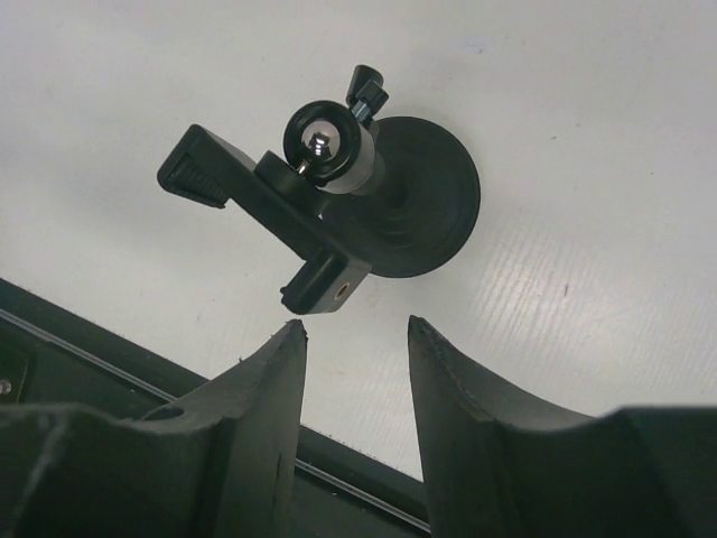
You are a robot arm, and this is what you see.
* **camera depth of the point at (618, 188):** 28 centimetres
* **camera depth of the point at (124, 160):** 36 centimetres
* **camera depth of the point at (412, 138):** 30 centimetres
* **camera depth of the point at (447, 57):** 30 centimetres
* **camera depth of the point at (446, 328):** 31 centimetres
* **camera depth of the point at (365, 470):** 33 centimetres
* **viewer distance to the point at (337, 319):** 33 centimetres
